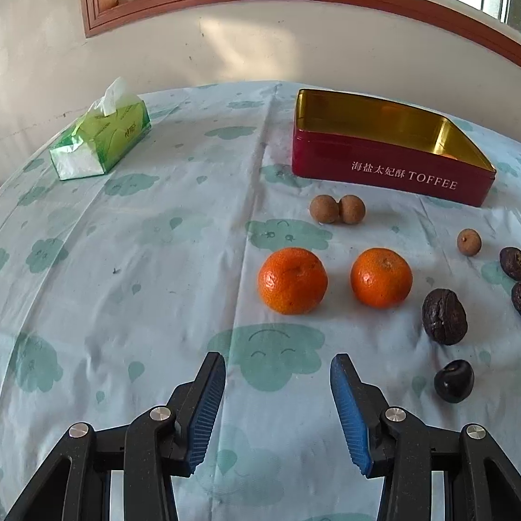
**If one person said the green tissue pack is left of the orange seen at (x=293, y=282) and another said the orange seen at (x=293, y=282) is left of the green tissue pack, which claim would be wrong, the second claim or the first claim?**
the second claim

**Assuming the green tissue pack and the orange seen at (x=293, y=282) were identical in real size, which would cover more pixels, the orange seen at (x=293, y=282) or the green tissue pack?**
the orange

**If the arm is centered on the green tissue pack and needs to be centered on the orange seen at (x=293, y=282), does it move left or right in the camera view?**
right

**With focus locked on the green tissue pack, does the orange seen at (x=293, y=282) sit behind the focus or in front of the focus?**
in front of the focus

